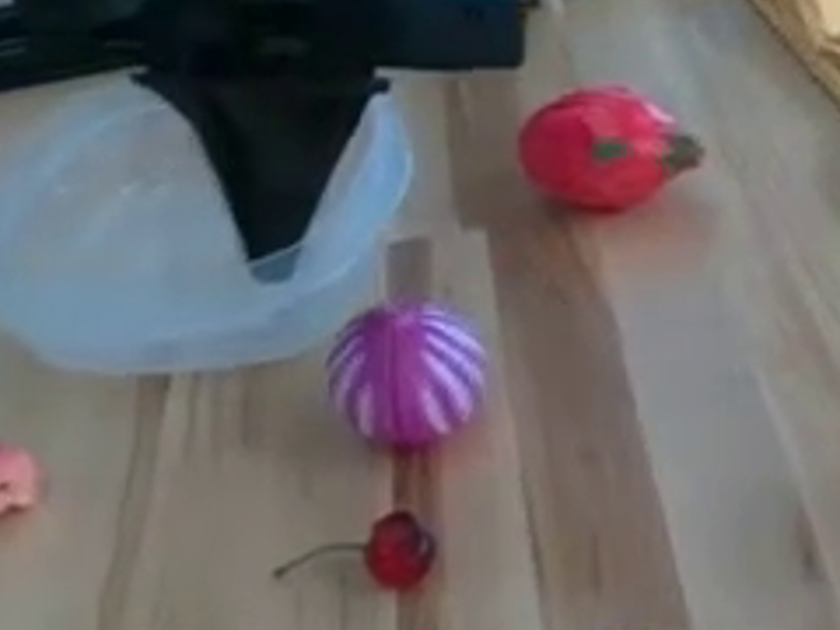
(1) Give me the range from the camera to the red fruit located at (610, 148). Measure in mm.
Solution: 467 millimetres
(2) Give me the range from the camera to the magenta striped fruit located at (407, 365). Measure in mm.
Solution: 387 millimetres
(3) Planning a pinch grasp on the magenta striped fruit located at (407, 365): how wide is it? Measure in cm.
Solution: 5.5 centimetres
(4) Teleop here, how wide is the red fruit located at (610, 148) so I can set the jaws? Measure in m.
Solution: 0.048 metres
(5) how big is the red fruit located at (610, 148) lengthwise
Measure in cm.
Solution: 7.6 centimetres
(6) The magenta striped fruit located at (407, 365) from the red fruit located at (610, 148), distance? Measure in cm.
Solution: 14.5 centimetres
